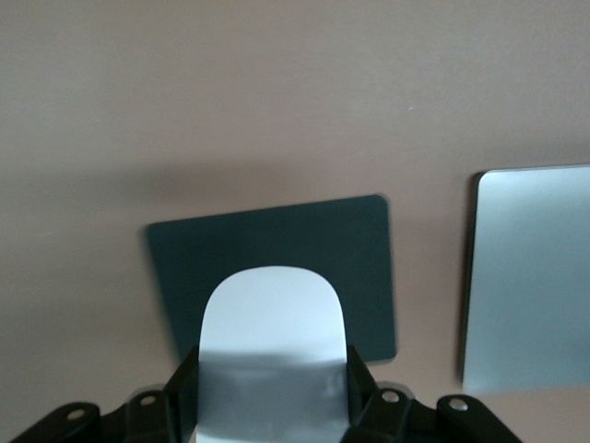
Question: How far does the spot at x=29, y=269 lie from the point of view of this shot? Report lengths in millimeters. No need to be exact.
Answer: 302 millimeters.

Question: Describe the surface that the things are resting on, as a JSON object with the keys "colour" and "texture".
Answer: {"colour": "beige", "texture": "smooth and plain"}

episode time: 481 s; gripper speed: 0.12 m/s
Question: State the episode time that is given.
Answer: The episode time is 481 s.

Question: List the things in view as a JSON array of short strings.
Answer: ["dark rectangular mat", "flat silver object with rounded corners", "smooth white object with a rounded end", "black gripper parts"]

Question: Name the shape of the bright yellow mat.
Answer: Rectangular, but the mat is dark, not yellow.

Question: Need depth of the point at pixel x=272, y=341 from the camera. Report lengths in millimeters. No need to be exact.
Answer: 137 millimeters.

